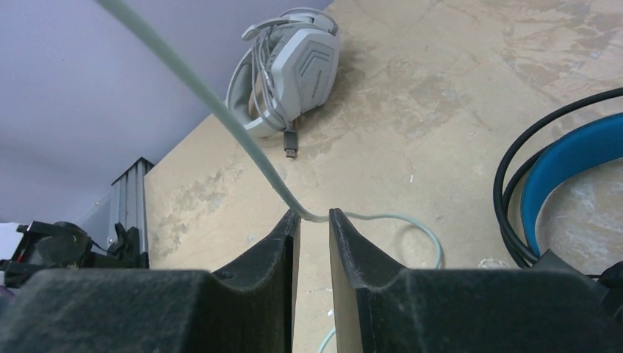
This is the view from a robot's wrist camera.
<question>To get to the white-grey headphones, must the blue headband move right or left in the picture?
A: right
B: left</question>
<answer>B: left</answer>
<question>Taking the white-grey headphones as the starting point, is the blue headband up or down in the frame?
A: up
B: down</question>
<answer>B: down</answer>
<question>Would the gripper fingertips overshoot the blue headband given a forward move of 0.19 m?
A: Yes
B: No</question>
<answer>A: Yes</answer>
